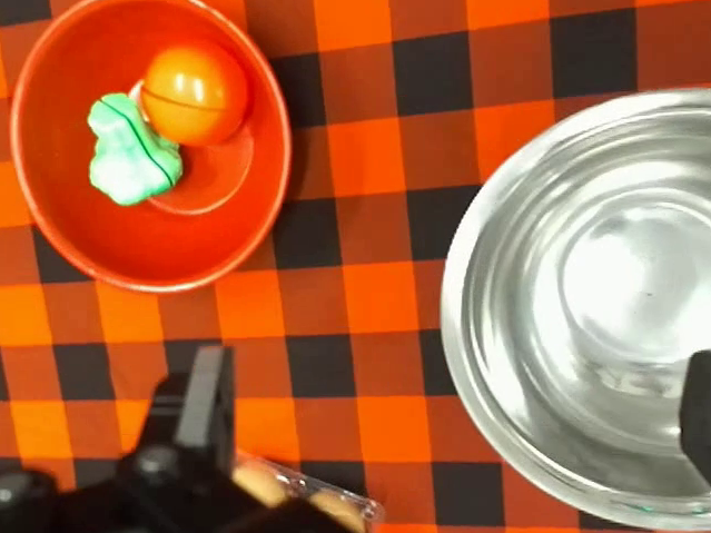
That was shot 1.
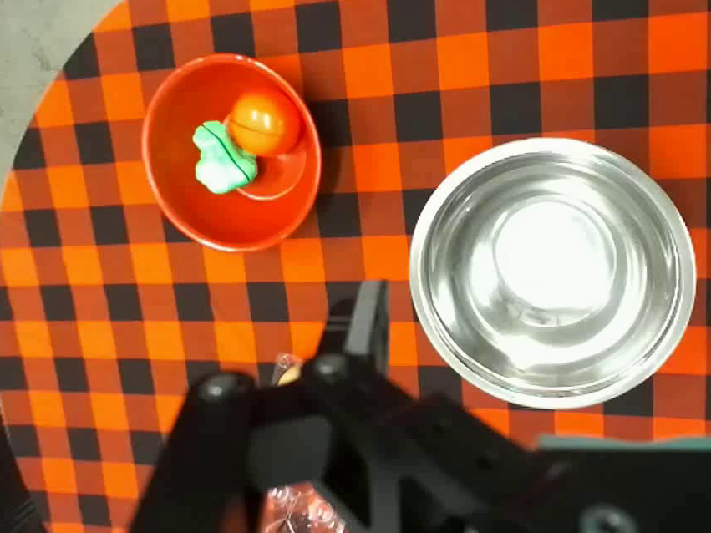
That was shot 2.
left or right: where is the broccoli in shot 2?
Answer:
left
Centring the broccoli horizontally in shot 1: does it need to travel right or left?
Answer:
right
